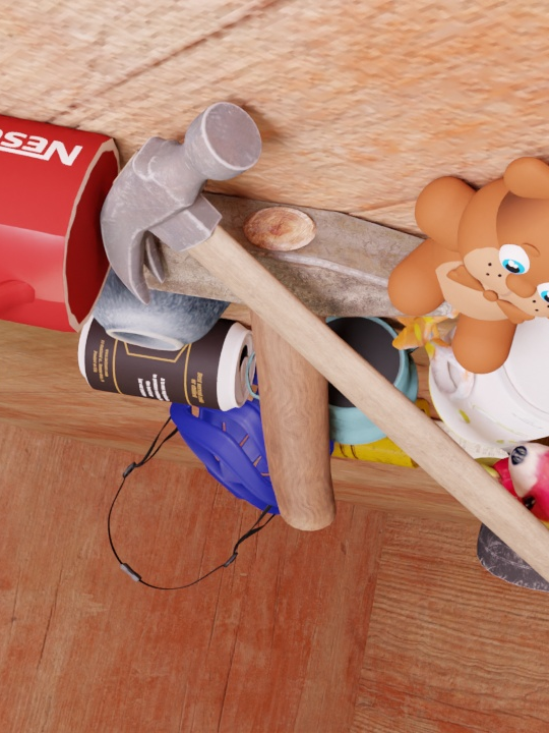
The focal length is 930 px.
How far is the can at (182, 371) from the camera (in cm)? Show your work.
Edge pixels: (78, 362), (254, 362)
True span ≈ 14.1 cm
Span in pixels = 254 − 78 = 176 px
Depth = focal length × true span / span in pixels = 930 × 14.1 / 176 = 74.5 cm
